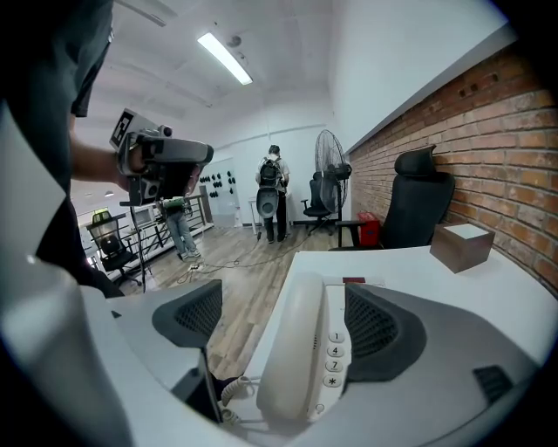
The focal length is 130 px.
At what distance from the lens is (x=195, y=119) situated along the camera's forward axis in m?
2.920

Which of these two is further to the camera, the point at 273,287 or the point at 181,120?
the point at 181,120

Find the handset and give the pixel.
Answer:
(292, 349)

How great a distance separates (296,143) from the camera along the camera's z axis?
259.6 centimetres

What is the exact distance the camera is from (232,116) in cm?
269.8

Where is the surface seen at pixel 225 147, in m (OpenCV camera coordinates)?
(-1.413, -1.891, 3.013)

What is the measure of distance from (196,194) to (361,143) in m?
4.223

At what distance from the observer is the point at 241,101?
8.254 feet

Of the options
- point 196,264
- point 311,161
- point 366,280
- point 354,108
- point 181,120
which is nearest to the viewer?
point 366,280

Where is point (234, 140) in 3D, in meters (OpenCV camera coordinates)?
(-1.122, -1.991, 2.892)

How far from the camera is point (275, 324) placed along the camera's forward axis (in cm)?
21.1

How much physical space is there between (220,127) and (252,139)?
104.7 cm

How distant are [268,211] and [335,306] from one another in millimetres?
1912

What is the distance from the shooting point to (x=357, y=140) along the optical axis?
1.335 metres

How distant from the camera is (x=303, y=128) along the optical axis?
2460mm

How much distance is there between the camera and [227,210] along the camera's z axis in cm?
362.1

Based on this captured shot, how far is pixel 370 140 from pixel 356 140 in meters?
0.198

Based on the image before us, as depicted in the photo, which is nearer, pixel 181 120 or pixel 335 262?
pixel 335 262
